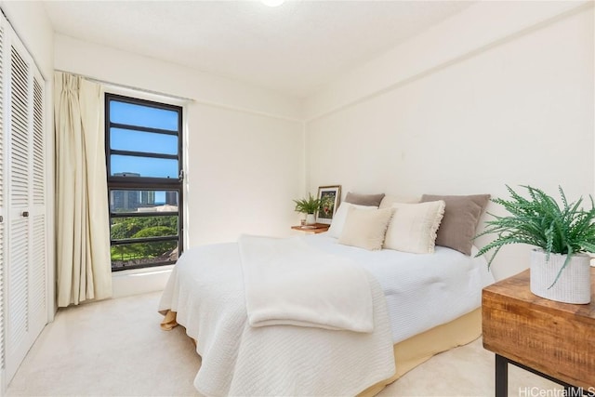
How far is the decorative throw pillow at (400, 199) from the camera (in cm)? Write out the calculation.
Edge pixels: (379, 205), (421, 199)
True span ≈ 39.7 cm
Span in the image = √((421 - 379)² + (205 - 199)²) = 42 px
Focal length ≈ 270 px
Depth = focal length · true span / span in the image = 270 · 39.7 / 42 = 255.2 cm
